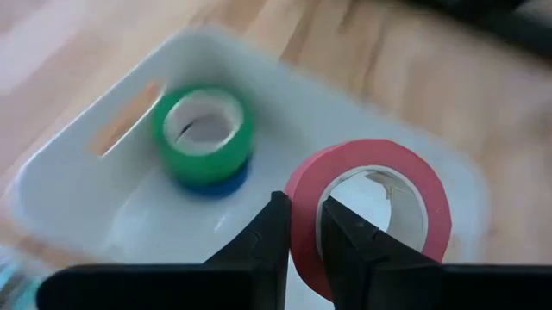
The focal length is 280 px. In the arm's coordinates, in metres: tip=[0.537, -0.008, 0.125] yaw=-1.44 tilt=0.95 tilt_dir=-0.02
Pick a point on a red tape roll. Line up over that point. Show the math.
Red tape roll: pixel (365, 151)
Spot straight below the gripper: (304, 206)
Gap right in the picture ≈ 0.019 m
Gap up in the picture ≈ 0.016 m
Picture right, in the arm's axes = (cos(yaw), sin(yaw)) = (cos(-1.44), sin(-1.44)) = (0.130, -0.991)
Picture up, in the arm's axes = (-sin(yaw), cos(yaw)) = (0.991, 0.130)
Move = gap right × picture right + gap up × picture up = 0.019 × (0.130, -0.991) + 0.016 × (0.991, 0.130) = (0.018, -0.017) m
New position = tip + move = (0.537, -0.008) + (0.018, -0.017) = (0.555, -0.025) m
Distance to move = √(0.018² + (-0.017)²) = 0.025 m
Already lined up (within 0.02 m)? 0.025 ≥ 0.02, so no
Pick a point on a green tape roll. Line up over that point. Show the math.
Green tape roll: pixel (202, 160)
Spot straight below the gripper: (304, 206)
Gap right in the picture ≈ -0.048 m
Gap up in the picture ≈ 0.052 m
Picture right, in the arm's axes = (cos(yaw), sin(yaw)) = (cos(-1.44), sin(-1.44)) = (0.130, -0.991)
Picture up, in the arm's axes = (-sin(yaw), cos(yaw)) = (0.991, 0.130)
Move = gap right × picture right + gap up × picture up = -0.048 × (0.130, -0.991) + 0.052 × (0.991, 0.130) = (0.045, 0.054) m
New position = tip + move = (0.537, -0.008) + (0.045, 0.054) = (0.582, 0.046) m
Distance to move = √(0.045² + 0.054²) = 0.070 m
Already lined up (within 0.02 m)? 0.070 ≥ 0.02, so no
